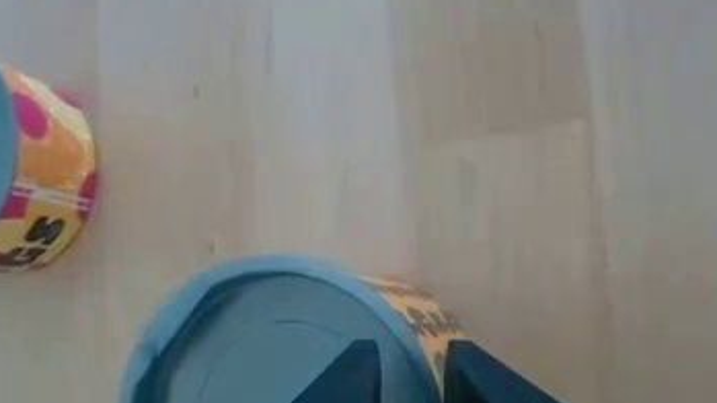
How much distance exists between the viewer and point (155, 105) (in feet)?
0.66

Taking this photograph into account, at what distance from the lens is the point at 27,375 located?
7.90 inches

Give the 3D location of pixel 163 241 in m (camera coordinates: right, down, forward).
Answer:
(-0.057, 0.012, 0.193)

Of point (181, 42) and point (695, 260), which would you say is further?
point (181, 42)

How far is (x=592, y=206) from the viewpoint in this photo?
15.9 centimetres

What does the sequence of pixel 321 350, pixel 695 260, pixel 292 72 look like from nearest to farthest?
1. pixel 321 350
2. pixel 695 260
3. pixel 292 72

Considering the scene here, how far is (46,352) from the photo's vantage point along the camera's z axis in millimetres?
200

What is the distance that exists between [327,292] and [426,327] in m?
0.03

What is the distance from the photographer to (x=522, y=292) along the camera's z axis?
0.16 meters

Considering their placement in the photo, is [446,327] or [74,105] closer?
[446,327]

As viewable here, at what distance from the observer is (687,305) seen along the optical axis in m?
0.15

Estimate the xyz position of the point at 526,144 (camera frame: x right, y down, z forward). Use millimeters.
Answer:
(41, -14, 167)

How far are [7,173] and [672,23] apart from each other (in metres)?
0.17

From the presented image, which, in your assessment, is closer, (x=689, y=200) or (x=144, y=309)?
(x=689, y=200)

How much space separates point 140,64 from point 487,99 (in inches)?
4.19

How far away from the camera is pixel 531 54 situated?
0.17m

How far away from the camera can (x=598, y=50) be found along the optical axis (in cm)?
16.5

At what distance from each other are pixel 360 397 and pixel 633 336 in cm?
9.6

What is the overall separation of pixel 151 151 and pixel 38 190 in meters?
0.03

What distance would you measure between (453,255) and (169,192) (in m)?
0.09

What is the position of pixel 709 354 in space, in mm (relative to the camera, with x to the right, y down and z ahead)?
(78, 34, 147)

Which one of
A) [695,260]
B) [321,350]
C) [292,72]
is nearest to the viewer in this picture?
[321,350]

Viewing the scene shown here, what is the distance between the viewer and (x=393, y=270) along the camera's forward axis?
0.17m
